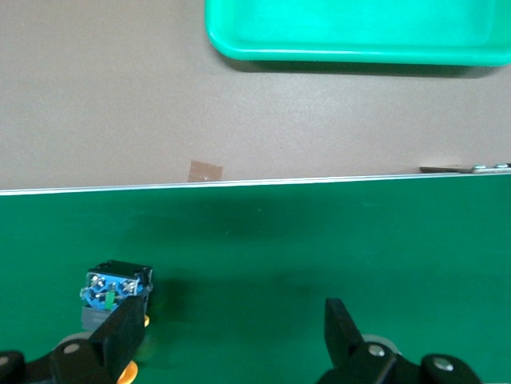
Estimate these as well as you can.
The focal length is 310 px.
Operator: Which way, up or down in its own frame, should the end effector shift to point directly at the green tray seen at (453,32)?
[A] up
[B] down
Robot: [A] up
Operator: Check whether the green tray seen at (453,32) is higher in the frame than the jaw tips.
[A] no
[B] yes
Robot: [B] yes
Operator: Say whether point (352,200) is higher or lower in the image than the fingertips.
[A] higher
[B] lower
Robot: [A] higher
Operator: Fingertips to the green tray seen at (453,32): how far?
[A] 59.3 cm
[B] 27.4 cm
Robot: [B] 27.4 cm
